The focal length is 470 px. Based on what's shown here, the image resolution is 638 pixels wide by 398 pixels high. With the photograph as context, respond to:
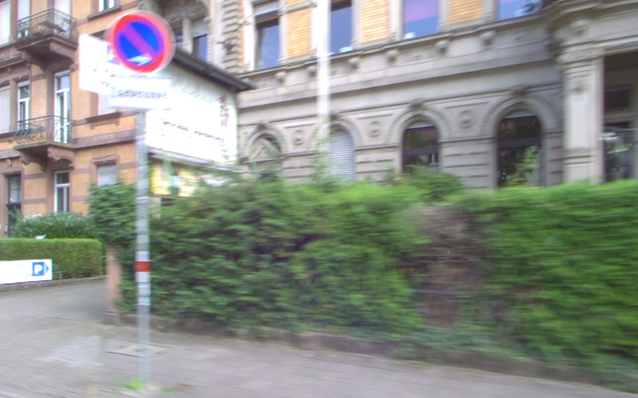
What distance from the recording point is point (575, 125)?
27.6 feet

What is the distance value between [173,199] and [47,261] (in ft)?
26.7

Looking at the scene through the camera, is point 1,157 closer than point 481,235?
No

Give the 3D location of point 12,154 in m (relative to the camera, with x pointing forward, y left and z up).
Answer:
(18.74, 12.47, 1.74)

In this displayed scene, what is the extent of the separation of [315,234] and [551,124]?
23.3 feet

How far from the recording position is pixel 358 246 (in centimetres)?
571

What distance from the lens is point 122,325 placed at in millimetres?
7285

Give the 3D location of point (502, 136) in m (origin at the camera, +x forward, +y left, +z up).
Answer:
(13.54, -5.05, 1.65)

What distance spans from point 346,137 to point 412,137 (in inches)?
68.4

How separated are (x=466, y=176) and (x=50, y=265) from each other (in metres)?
11.2

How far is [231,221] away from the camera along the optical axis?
235 inches

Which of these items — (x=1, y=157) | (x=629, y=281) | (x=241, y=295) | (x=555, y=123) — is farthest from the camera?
(x=1, y=157)

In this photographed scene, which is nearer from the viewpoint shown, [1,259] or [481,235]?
[481,235]

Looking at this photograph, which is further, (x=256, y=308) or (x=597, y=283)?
(x=256, y=308)

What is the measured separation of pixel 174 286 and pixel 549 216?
505 centimetres

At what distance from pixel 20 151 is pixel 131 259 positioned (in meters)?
14.9

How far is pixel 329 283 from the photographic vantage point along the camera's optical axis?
5.78 meters

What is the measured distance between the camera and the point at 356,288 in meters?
5.72

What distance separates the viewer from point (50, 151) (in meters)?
17.8

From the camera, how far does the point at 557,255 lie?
4785mm

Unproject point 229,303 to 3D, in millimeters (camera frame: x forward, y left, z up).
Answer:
(6243, 1213, -1355)

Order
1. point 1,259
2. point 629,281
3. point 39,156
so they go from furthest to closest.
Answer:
point 39,156 > point 1,259 > point 629,281

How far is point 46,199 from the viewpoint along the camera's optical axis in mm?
17879
